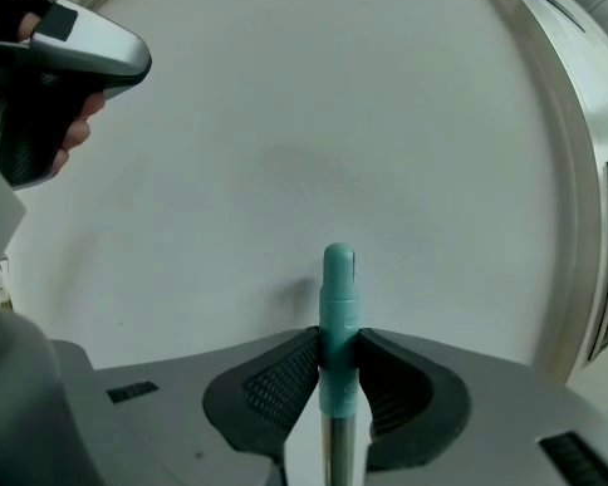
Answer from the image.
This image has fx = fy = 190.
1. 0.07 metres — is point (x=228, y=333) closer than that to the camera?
No.
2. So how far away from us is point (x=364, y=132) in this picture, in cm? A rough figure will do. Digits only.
12
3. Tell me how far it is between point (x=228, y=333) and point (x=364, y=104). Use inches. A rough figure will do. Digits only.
8
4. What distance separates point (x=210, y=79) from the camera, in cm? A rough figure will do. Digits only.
14
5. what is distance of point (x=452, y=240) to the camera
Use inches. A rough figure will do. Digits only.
4
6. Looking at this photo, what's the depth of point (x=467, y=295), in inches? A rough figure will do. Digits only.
4
